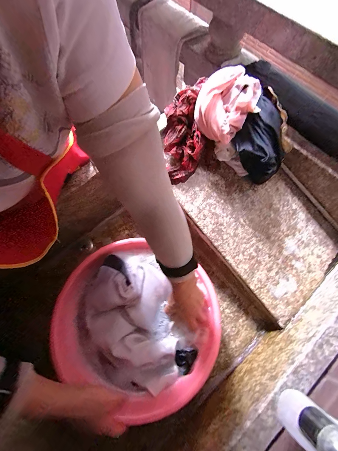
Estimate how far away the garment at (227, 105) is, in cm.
44.1
